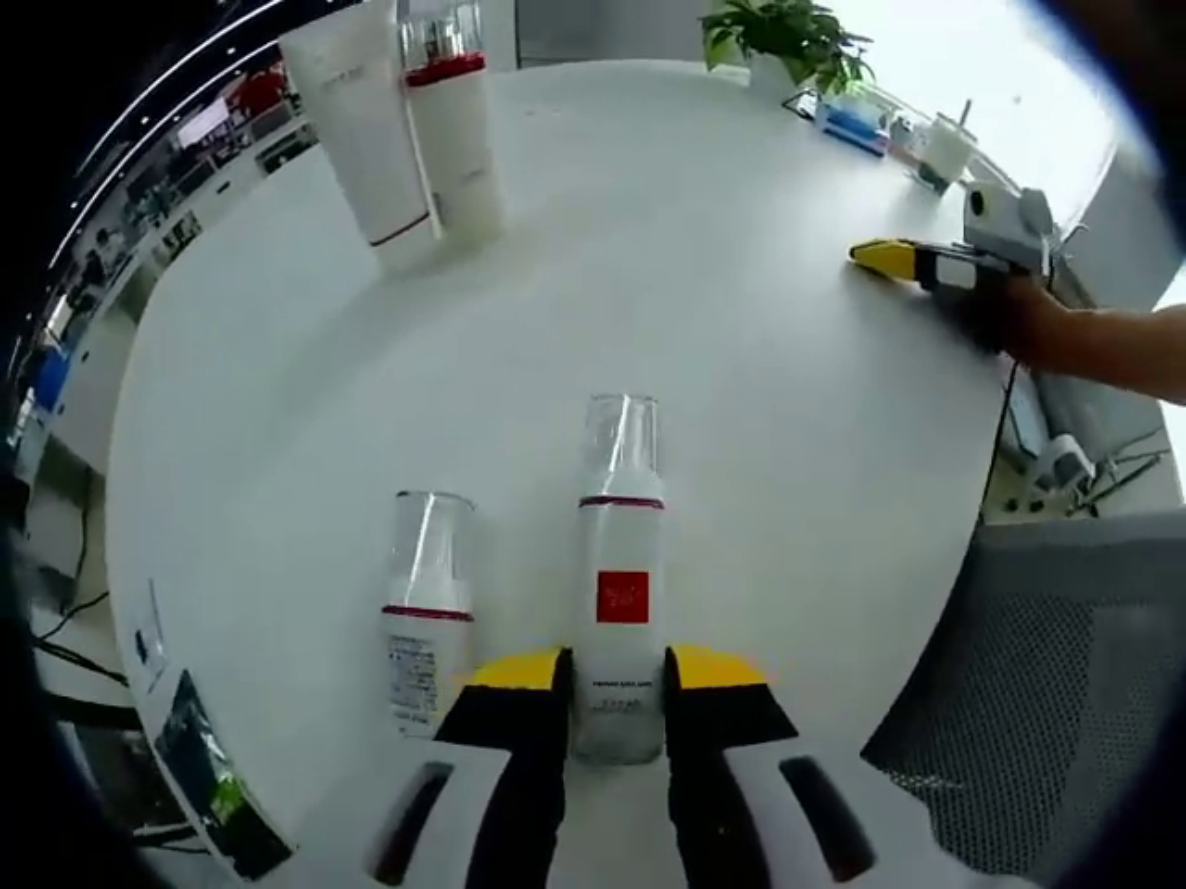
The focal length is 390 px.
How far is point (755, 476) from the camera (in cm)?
15.4
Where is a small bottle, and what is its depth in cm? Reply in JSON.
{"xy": [430, 606], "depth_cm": 10.5}
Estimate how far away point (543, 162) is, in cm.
26.6
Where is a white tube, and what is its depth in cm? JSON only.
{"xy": [393, 202], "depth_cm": 15.4}
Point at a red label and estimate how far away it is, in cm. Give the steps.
Location: (623, 591)
Edges: (597, 597), (647, 597)
Apparent size = 647 - 597 = 50 px
Real size: about 1.4 cm
Distance from the camera = focal length * real size / apparent size = 390 * 1.4 / 50 = 10.9 cm
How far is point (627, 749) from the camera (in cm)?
8.6
